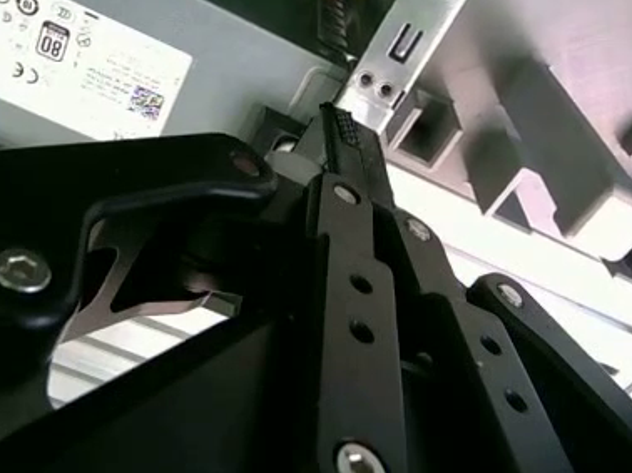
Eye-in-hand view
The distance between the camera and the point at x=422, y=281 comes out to 112 millimeters.
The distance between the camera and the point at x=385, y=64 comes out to 192 millimeters.
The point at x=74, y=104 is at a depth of 214 millimeters.
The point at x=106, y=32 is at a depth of 200 millimeters.
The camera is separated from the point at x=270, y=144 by 212 millimeters.
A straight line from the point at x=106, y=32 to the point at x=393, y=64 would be 89 millimeters long.
